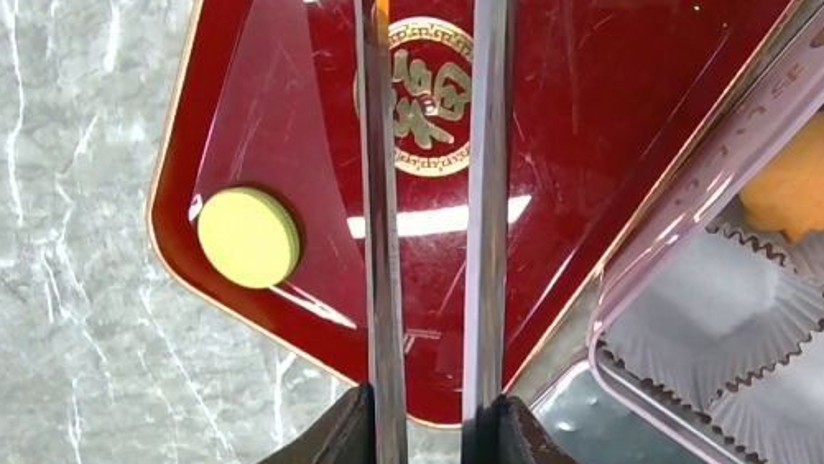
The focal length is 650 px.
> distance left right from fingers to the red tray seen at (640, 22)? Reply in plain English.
About 6 cm to the right, I think.
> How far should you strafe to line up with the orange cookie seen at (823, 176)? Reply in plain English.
Roughly 11 cm to the right.
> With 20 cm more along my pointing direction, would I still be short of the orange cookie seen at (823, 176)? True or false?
False.
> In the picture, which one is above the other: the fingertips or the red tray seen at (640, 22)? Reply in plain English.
In the picture, the red tray seen at (640, 22) is above the fingertips.
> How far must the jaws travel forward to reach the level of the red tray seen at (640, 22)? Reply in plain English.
13 cm in the pointing direction.
